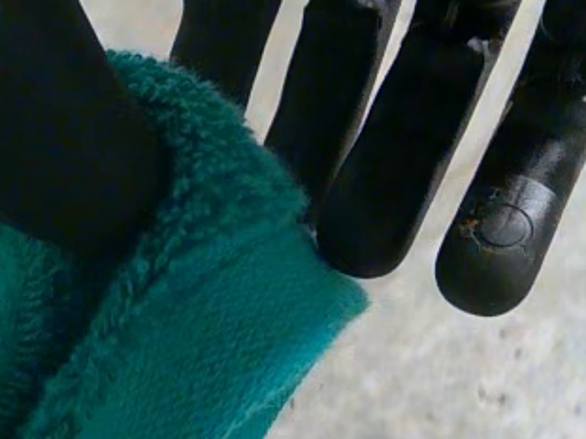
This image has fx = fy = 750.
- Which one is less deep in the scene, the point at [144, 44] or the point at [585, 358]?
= point at [585, 358]
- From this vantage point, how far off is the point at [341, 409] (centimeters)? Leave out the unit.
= 66
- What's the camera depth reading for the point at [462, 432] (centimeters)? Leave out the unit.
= 63
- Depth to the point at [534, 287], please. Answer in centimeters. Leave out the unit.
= 67
